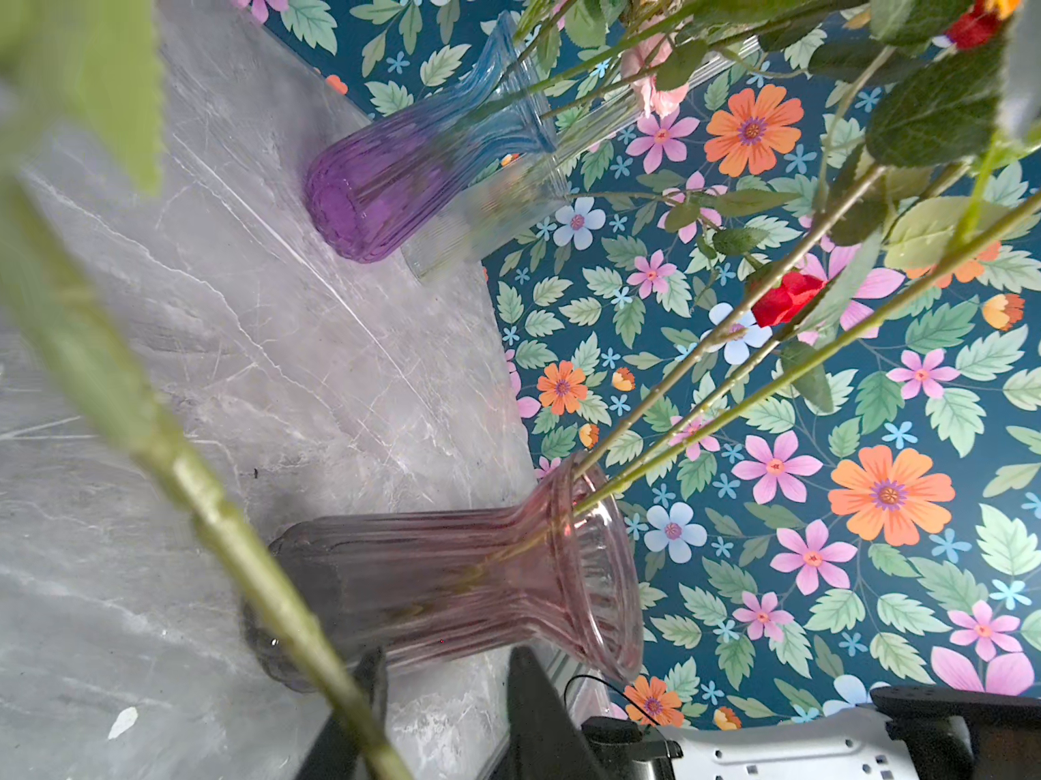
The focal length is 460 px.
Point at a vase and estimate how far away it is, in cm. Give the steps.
Location: (398, 168)
Endpoints: (324, 238), (536, 75)
Apparent size = sqrt((536 - 324)^2 + (238 - 75)^2) = 267 px
Real size: about 22.4 cm
Depth = focal length * real size / apparent size = 460 * 22.4 / 267 = 38.6 cm
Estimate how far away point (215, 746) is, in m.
0.248
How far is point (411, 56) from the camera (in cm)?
56.7
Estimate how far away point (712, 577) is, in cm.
69.5
